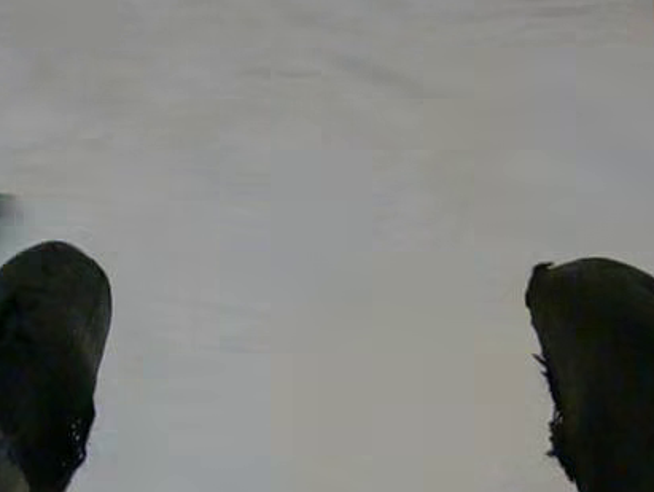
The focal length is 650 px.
**I'd like to know the distance between the surface at 239,75 and the surface at 451,66. Use centimetres.**
About 15.9 centimetres.

**Could you figure out which of the surface at 247,480 and the surface at 239,75 is farther away?**
The surface at 239,75.

**Quick one: depth of the surface at 451,66? Use centimetres.**
About 48.7 centimetres.

**How far from the camera would you say the surface at 269,144 is? Use centimetres.**
About 41.7 centimetres.

**How far is the surface at 509,175 from me, looking through this camera? Use centimetres.**
About 38.4 centimetres.

